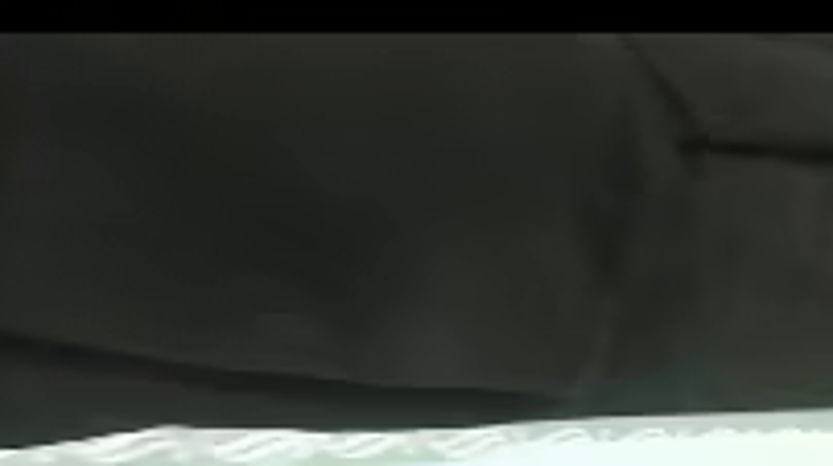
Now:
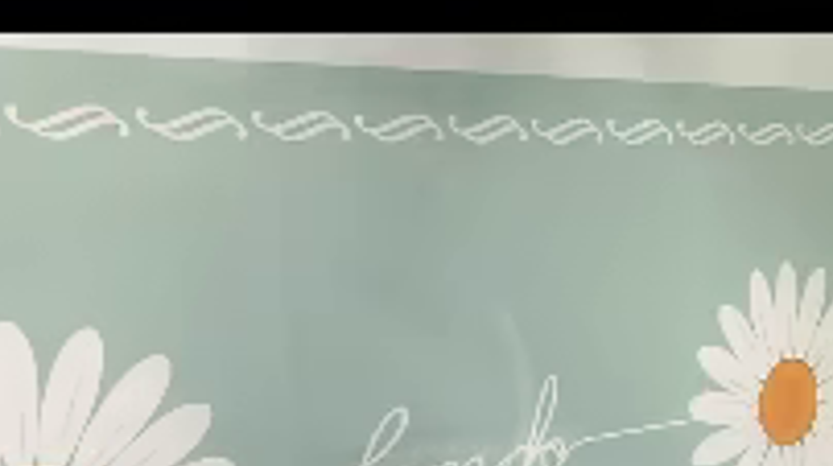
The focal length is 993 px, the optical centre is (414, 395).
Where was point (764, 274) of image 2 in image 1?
out of view
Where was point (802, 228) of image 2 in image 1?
out of view
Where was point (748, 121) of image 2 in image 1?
out of view
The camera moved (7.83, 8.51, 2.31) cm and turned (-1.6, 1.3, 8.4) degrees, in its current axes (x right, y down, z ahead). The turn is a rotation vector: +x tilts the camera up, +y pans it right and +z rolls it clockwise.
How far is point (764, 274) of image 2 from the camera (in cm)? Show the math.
Same point in image 1: out of view, so can't triangulate
Depth by eye ≈ 41.8 cm
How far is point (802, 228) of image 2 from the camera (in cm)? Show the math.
Same point in image 1: out of view, so can't triangulate
Depth by eye ≈ 42.7 cm
